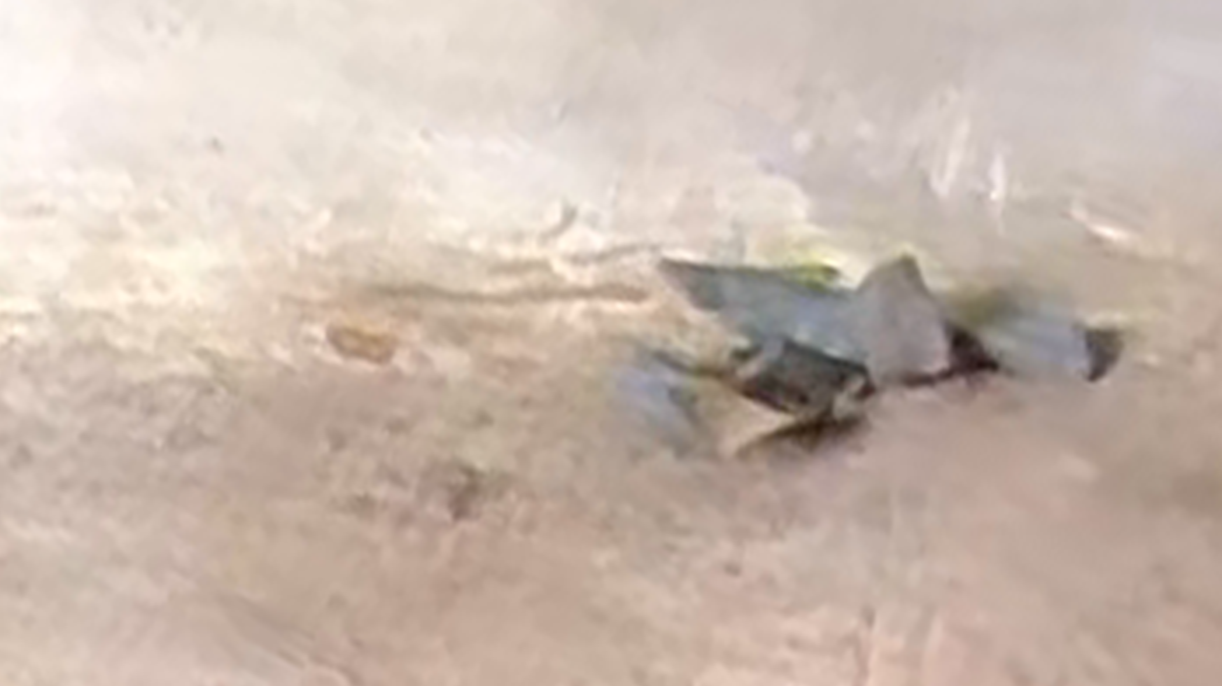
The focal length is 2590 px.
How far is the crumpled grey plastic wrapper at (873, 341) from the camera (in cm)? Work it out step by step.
Edges: (634, 358), (1119, 351)
Actual span ≈ 27.7 cm
Apparent span = sqrt((1119 - 634)^2 + (358 - 351)^2) = 485 px
Depth = focal length * actual span / apparent span = 2590 * 27.7 / 485 = 147.9 cm
